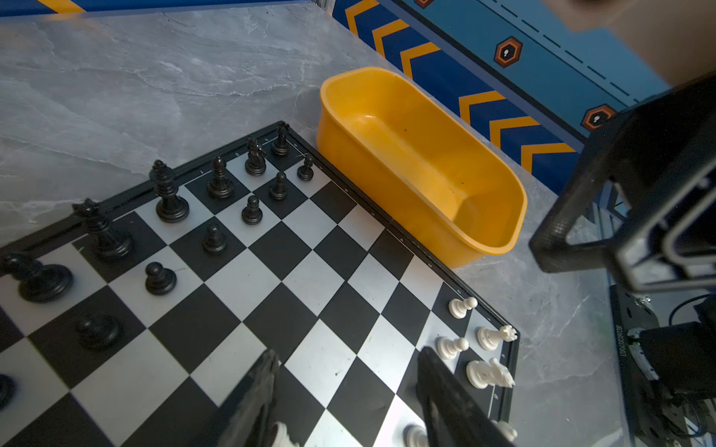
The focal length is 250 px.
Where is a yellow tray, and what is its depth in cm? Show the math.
Location: (386, 181)
Edges: (325, 80), (513, 247)
Apparent span = sqrt((513 - 325)^2 + (247 - 80)^2) = 251 px
Physical span: about 24.2 cm
Depth = focal length * physical span / apparent span = 250 * 24.2 / 251 = 24.1 cm
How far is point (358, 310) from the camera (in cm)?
19.5
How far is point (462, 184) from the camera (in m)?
0.352
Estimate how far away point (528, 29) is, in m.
0.448
